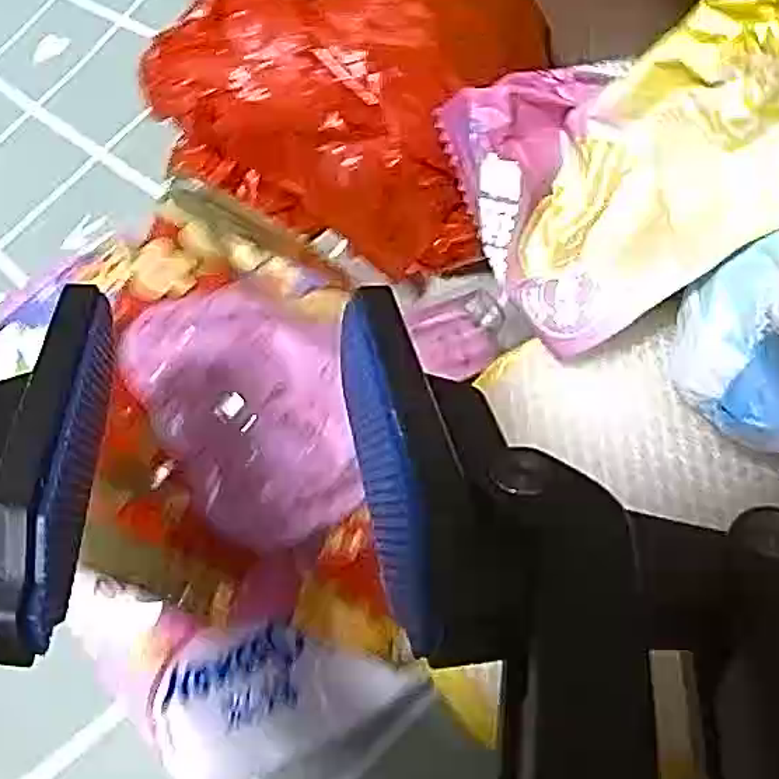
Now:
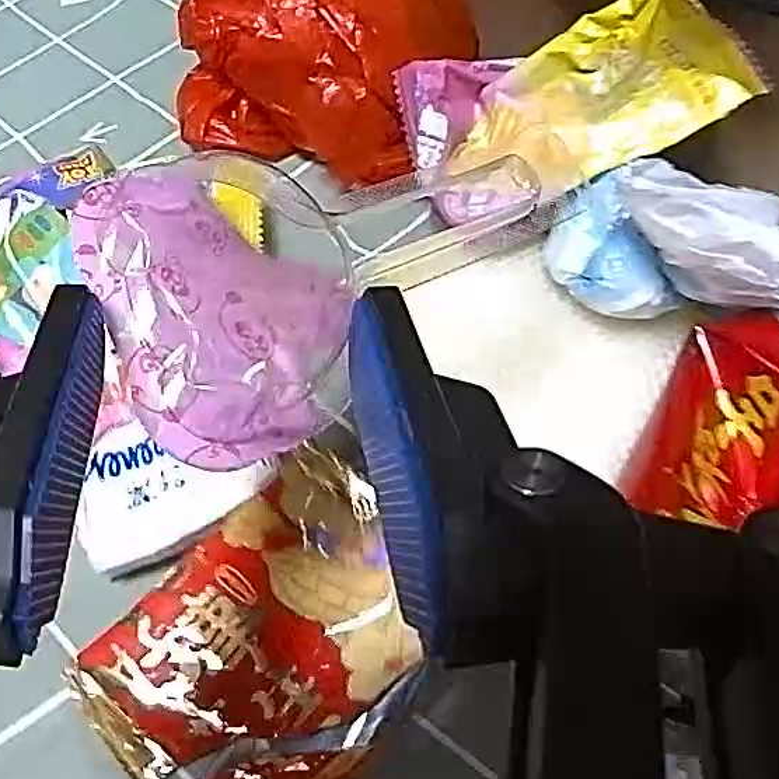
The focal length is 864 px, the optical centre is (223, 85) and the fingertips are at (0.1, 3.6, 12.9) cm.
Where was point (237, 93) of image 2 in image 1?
[239, 165]
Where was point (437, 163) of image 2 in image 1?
[511, 235]
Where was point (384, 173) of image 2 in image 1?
[444, 254]
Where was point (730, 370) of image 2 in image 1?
out of view
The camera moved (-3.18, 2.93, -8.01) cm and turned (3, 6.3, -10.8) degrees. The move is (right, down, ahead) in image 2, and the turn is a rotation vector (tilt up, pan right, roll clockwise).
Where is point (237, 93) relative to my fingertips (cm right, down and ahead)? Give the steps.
In image 1: (239, 165)
Lens distortion: small
Corrected for the turn = (239, 165) rotated by (-3, -6.3, 10.8) degrees = (124, 204)
Disparity in x = 124 - 237 = -113 px
Pixels from centre = 124 - 223 = -99 px
Depth = (focal length * move right - pixels from centre * move ahead) / disparity = (864 * (-3.18) - (-99) * (-8.01)) / (-113) = (-2747.52 - 792.99) / (-113) = -3540.51 / (-113) = 31.3 cm
Right of the camera = (x - centre x) * depth / focal length = (237 - 223) * 31.3 / 864 = 0.5 cm
Down from the camera = (y - centre y) * depth / focal length = (93 - 85) * 31.3 / 864 = 0.3 cm
Offset = (right, down, depth) - fingertips = (0.5, 0.3, 31.3) - (0.1, 3.6, 12.9) = (0.4, -3.3, 18.4) cm
Between the fingers? no
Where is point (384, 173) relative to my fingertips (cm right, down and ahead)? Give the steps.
In image 1: (444, 254)
Lens distortion: small
Corrected for the turn = (444, 254) rotated by (-3, -6.3, 10.8) degrees = (309, 327)
Disparity in y = 327 - 173 = 154 px
Pixels from centre = 327 - 85 = 242 px
Depth = (focal length * move down - pixels from centre * move ahead) / disparity = (864 * 2.93 - 242 * (-8.01)) / 154 = (2531.52 - (-1938.42)) / 154 = 4469.94 / 154 = 29.0 cm
Right of the camera = (x - centre x) * depth / focal length = (384 - 223) * 29.0 / 864 = 5.4 cm
Down from the camera = (y - centre y) * depth / focal length = (173 - 85) * 29.0 / 864 = 3.0 cm
Offset = (right, down, depth) - fingertips = (5.4, 3.0, 29.0) - (0.1, 3.6, 12.9) = (5.3, -0.6, 16.1) cm
Between the fingers? no
